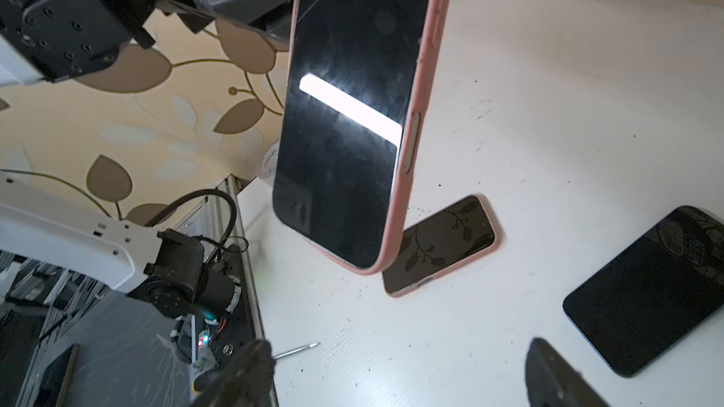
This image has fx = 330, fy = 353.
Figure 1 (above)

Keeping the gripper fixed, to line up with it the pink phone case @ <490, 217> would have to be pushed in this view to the left.
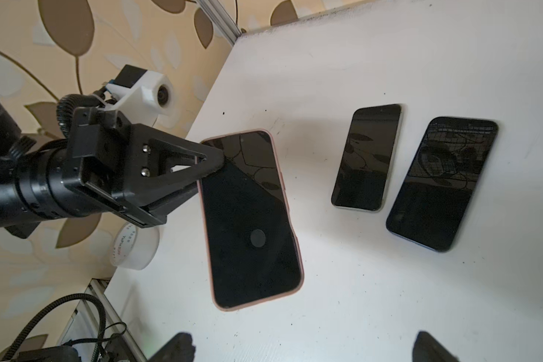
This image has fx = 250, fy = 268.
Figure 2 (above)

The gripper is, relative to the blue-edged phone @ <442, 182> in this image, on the left.
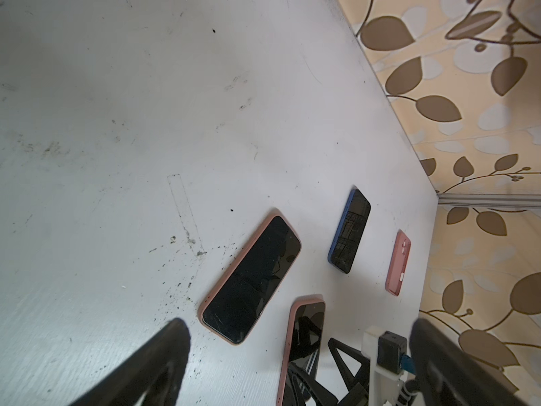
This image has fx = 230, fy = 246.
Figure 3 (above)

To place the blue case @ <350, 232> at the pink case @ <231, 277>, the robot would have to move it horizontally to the left in the image.
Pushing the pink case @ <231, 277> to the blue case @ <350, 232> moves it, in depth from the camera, farther
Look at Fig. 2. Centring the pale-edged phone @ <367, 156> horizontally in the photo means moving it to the left.
